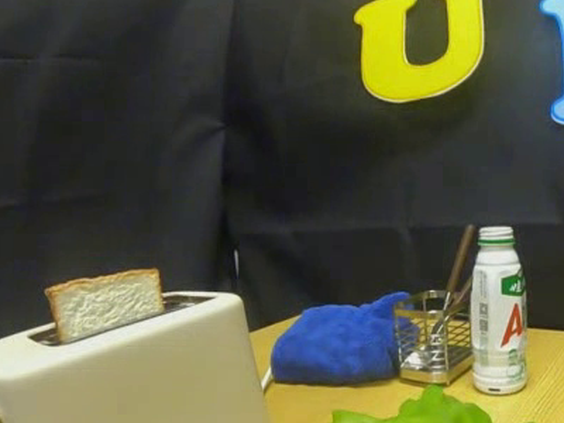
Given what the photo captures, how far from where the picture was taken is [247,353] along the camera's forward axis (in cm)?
36.3

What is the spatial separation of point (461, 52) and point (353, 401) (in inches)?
27.12

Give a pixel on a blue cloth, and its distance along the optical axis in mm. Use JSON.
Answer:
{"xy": [337, 341], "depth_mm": 551}

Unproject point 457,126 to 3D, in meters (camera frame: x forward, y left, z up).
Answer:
(0.761, -0.292, 0.180)

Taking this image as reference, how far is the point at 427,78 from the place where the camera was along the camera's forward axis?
0.812 metres

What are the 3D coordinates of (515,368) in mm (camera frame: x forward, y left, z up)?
(422, -246, -193)

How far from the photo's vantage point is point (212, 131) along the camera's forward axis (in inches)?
49.65

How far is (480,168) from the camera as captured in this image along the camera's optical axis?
0.723 m

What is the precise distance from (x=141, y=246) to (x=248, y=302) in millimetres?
341

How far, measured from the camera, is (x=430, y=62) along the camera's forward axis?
808mm

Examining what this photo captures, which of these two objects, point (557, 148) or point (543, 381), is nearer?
point (543, 381)

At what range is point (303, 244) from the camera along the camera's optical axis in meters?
1.046

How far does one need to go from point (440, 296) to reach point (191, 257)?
78.6 cm

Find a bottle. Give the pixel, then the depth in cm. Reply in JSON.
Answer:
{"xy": [498, 312], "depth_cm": 42.7}

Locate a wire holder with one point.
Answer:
(432, 336)

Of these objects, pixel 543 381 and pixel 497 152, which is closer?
pixel 543 381

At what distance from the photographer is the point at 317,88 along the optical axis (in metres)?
1.022

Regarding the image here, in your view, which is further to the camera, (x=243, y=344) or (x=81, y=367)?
(x=243, y=344)

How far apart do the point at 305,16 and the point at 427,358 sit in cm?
97.5

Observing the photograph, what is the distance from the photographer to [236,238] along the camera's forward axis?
48.74 inches
